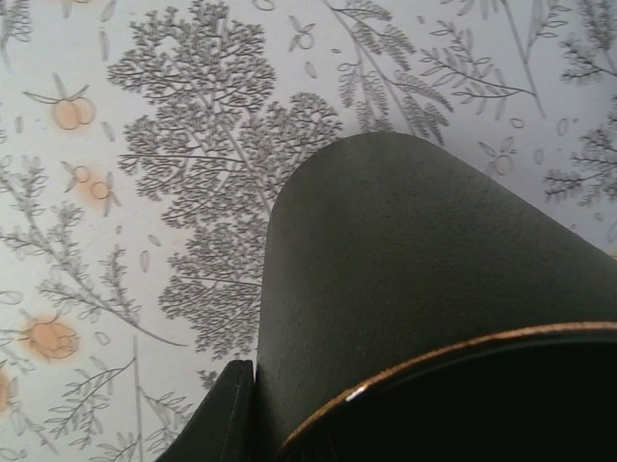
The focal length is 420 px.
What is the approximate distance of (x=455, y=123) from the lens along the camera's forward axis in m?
0.175

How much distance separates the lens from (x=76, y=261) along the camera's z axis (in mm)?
159

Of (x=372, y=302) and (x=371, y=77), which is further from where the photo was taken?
(x=371, y=77)

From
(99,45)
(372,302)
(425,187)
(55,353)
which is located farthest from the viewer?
(55,353)

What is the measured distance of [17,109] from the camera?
143mm

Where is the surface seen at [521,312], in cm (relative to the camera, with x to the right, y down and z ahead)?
(2.8, 1.1, 5.8)

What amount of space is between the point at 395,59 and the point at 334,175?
0.219 ft

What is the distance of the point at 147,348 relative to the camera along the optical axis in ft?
0.562

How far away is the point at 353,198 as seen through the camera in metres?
0.107

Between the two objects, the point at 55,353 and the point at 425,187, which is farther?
the point at 55,353

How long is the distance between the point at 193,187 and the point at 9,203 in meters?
0.071

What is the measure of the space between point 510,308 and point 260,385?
0.147 ft

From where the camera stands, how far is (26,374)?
6.46 inches

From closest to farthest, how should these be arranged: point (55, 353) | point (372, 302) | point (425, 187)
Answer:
1. point (372, 302)
2. point (425, 187)
3. point (55, 353)

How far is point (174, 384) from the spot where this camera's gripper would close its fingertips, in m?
0.103

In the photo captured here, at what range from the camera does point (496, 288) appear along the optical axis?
2.49 inches

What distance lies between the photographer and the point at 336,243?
0.091 meters

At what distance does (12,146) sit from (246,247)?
0.097m

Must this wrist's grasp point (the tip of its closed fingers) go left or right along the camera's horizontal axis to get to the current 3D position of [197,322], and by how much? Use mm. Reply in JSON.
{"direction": "left", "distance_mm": 41}

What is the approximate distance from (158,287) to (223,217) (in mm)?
40

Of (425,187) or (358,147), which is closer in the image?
(425,187)

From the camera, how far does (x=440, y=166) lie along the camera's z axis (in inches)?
4.81

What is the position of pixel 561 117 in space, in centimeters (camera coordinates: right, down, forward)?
(10.6, -4.8, 18.3)

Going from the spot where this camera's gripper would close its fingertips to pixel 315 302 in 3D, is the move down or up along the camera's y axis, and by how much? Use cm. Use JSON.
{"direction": "up", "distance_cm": 2.1}

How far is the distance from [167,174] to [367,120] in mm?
82

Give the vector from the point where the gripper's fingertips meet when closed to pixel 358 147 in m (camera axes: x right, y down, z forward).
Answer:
(0.024, -0.064, 0.054)

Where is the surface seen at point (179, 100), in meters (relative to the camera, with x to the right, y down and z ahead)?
(-0.049, -0.049, 0.153)
